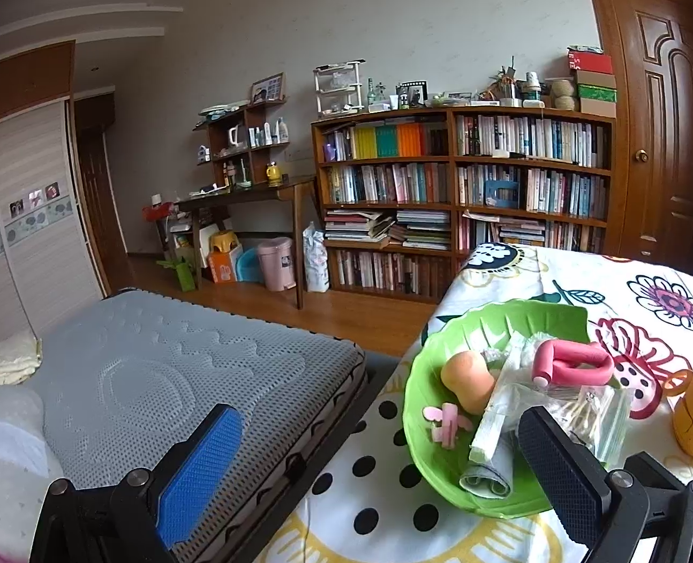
Could you check if the peach sponge at (466,378) is closer to the camera than 12 centimeters? no
Work out how far the green leaf-shaped bowl at (434,354) is from the camera's viewpoint. Report lengths in centimetres. about 26.0 centimeters
Depth of the pink foam roller at (573,362) from the viewer (centimetres)? about 20.3 centimeters
Estimate the distance from the camera to the small pink clip at (447,421). Report lengths in centimetres. about 21.6 centimeters
Who is nearer to the camera, the grey mattress at (164,376) or the rolled grey cloth at (485,478)? the rolled grey cloth
How far back from the lens is point (273,286) (centimetres)? about 224.0 centimeters
Camera-to-point (572,117) range (centimetres)? about 109.7 centimeters
